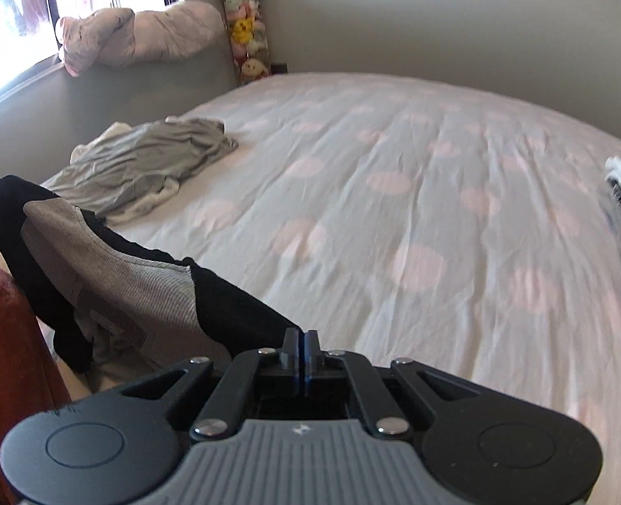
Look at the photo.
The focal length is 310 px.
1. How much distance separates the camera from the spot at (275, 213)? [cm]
43.9 centimetres, roughly.
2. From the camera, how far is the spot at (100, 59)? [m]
1.039 metres, roughly.
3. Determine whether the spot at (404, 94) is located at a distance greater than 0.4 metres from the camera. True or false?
True
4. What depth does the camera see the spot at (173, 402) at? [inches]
The camera is 2.4 inches from the spot at (173, 402).
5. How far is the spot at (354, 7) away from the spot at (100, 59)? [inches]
Around 60.1 inches.
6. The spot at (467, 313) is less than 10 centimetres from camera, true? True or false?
False
